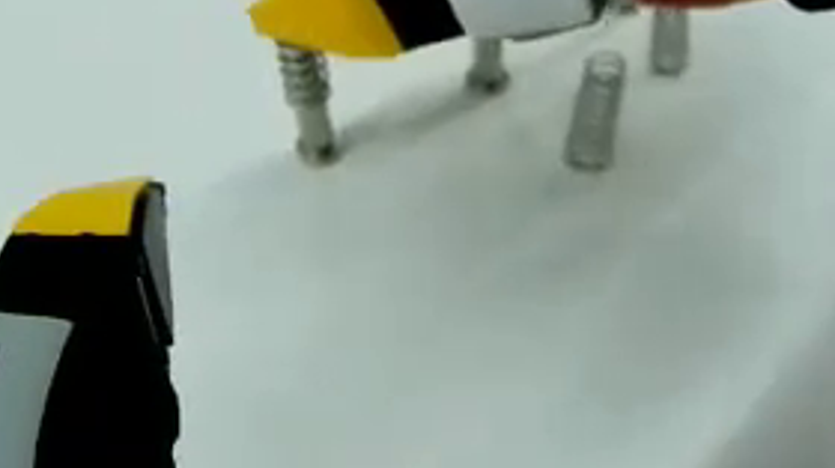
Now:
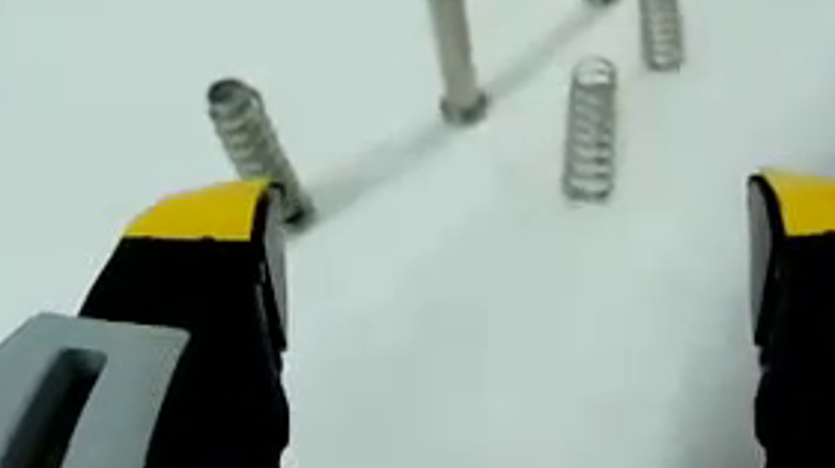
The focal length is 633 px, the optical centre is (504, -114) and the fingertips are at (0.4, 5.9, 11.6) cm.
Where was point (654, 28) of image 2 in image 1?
[664, 37]
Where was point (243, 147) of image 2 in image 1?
[296, 78]
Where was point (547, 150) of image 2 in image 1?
[556, 124]
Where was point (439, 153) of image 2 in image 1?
[460, 115]
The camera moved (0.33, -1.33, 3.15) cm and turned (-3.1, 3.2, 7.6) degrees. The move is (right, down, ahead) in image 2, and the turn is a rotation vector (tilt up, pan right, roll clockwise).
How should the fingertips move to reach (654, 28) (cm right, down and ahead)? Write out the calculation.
In image 1: (664, 37)
Lens distortion: small
Corrected for the turn = (664, 37) rotated by (3.1, -3.2, -7.6) degrees = (641, -20)
Shift in y = -20 − 28 = -48 px
Pixels from centre = -20 − (-114) = 94 px
Depth = (focal length × move down − pixels from centre × move ahead) ÷ shift = (633 × (-1.33) − 94 × 3.15) ÷ (-48) = (-841.89 − 296.1) ÷ (-48) = -1137.99 ÷ (-48) = 23.7 cm
Right of the camera ≈ 5.9 cm
Down from the camera ≈ 5.5 cm
Offset = (right, down, depth) − fingertips = (5.9, 5.5, 23.7) − (0.4, 5.9, 11.6) = (5.5, -0.4, 12.1) cm
Between the fingers? no
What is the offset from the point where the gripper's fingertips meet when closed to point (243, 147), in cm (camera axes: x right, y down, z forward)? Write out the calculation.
In image 1: (296, 78)
Lens distortion: too large to triangulate
Estimated depth ≈ 14.9 cm
Right of the camera ≈ -7.0 cm
Down from the camera ≈ 7.0 cm
Offset = (right, down, depth) − fingertips = (-7.0, 7.0, 14.9) − (0.4, 5.9, 11.6) = (-7.4, 1.1, 3.3) cm
Between the fingers? no
